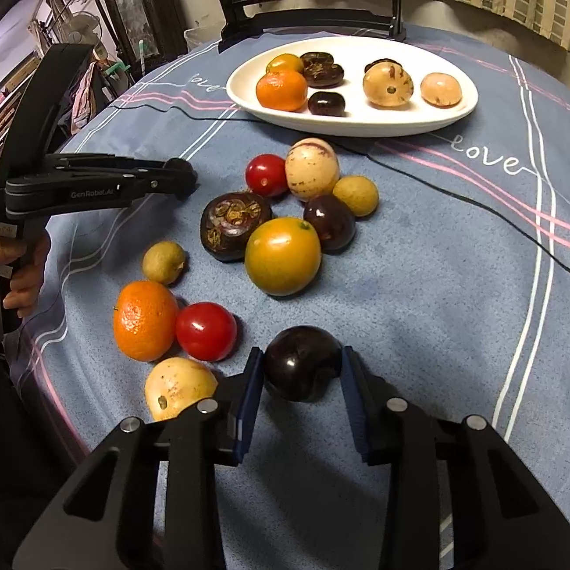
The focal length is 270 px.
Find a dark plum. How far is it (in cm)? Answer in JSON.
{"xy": [301, 369], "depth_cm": 10.7}
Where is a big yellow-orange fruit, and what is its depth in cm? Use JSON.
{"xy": [283, 255], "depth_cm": 11.9}
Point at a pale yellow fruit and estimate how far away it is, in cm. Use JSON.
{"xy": [178, 388], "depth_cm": 10.0}
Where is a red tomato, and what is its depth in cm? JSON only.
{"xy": [206, 331], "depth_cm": 12.0}
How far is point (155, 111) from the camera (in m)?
0.273
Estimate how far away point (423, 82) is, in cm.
18.8
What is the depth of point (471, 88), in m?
0.173
